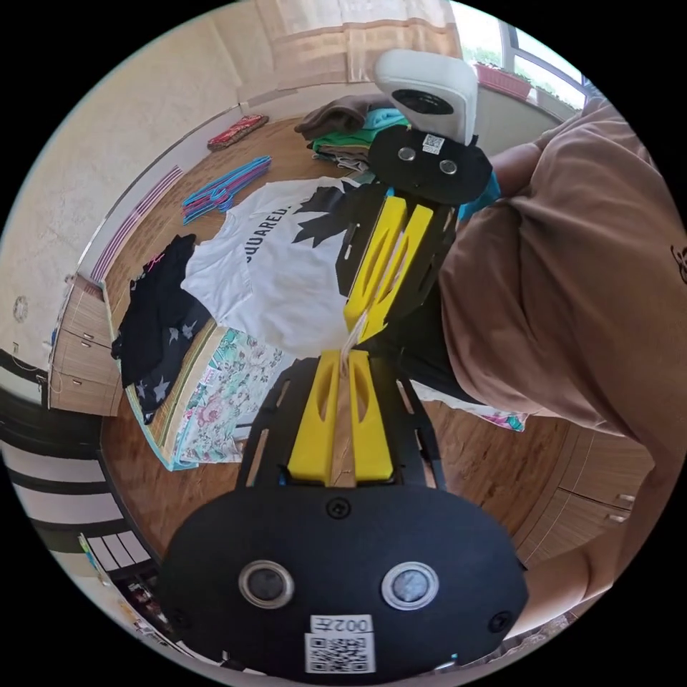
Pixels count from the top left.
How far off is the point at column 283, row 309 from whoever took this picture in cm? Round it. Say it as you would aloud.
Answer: Forty-six centimetres
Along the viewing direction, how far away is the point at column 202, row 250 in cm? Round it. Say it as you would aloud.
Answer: Fifty-six centimetres
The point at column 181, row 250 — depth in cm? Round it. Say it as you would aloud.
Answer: Fifty-seven centimetres
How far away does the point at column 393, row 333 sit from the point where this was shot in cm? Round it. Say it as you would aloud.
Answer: Thirty-three centimetres
